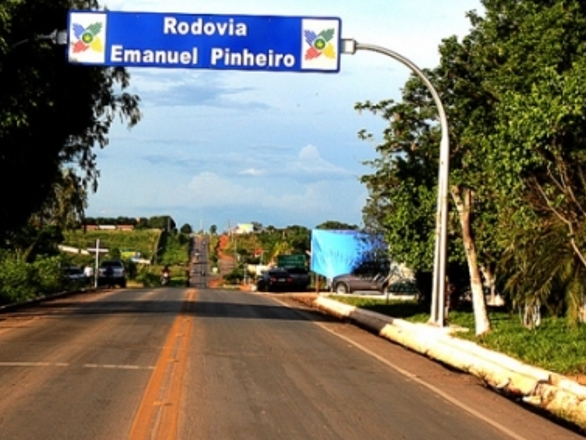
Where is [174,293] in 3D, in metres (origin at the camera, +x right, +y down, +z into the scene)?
(-6.04, 3.73, 51.14)

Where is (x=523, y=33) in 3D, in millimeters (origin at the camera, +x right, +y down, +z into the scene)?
(4661, -3777, 20479)

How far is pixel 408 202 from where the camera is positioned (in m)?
26.0

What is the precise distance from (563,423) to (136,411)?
5067mm

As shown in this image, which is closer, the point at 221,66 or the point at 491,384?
the point at 491,384

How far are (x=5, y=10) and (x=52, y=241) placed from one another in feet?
173

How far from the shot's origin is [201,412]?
35.3 ft

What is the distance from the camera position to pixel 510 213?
60.4 ft

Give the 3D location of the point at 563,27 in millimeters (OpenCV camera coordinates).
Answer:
(5340, -3804, 19971)

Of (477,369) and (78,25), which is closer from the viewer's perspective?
(477,369)

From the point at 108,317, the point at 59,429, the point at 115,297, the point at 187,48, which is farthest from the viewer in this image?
the point at 115,297

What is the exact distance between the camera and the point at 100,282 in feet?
217

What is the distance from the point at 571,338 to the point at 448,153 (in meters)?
4.98

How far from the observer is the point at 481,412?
11.9 metres

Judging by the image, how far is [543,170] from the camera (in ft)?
55.4

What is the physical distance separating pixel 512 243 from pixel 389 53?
499cm

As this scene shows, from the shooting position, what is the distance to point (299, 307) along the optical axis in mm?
39710

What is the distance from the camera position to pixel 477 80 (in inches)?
898

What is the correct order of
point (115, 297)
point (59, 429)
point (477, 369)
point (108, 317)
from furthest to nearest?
point (115, 297) → point (108, 317) → point (477, 369) → point (59, 429)

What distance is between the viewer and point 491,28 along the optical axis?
72.2 ft

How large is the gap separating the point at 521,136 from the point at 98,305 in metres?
21.1

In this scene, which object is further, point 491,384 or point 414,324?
point 414,324

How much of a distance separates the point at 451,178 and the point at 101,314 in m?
10.9
